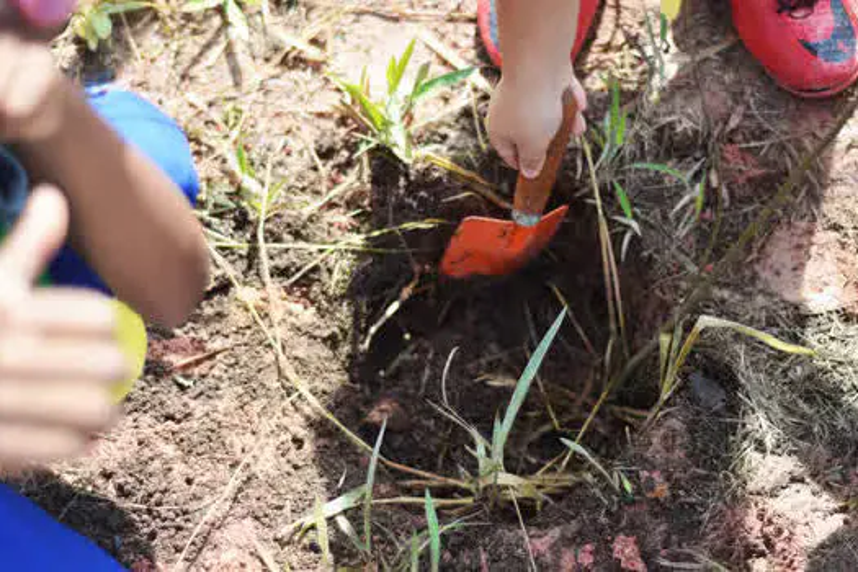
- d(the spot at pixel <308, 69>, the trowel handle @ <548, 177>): 27.2 cm.
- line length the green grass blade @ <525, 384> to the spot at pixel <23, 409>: 37.0 cm.
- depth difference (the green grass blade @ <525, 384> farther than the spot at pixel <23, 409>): 20.2 cm.
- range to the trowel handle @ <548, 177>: 101.0 cm.
